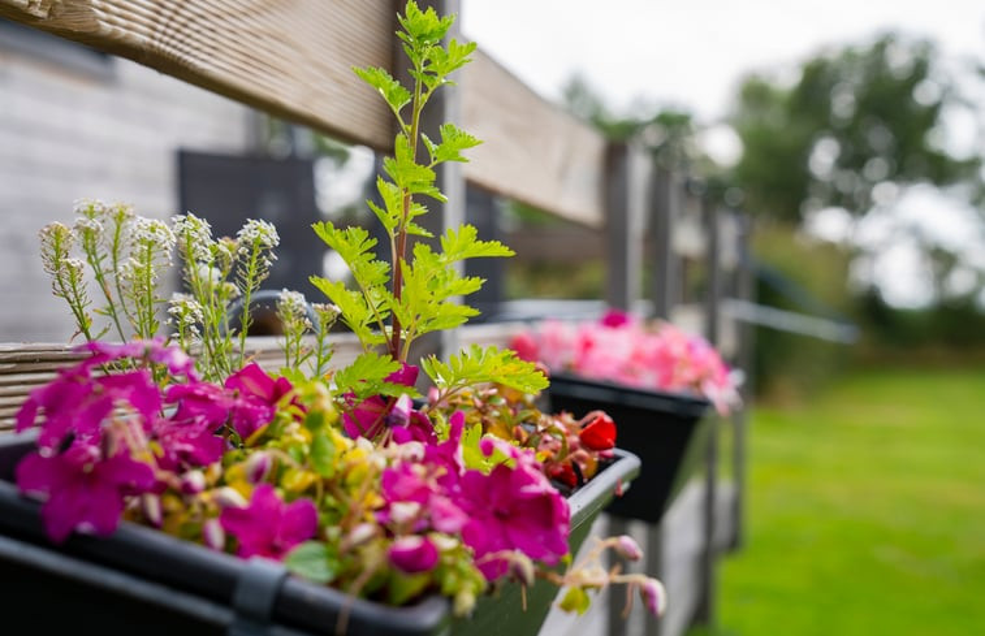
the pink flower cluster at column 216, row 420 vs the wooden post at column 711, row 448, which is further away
the wooden post
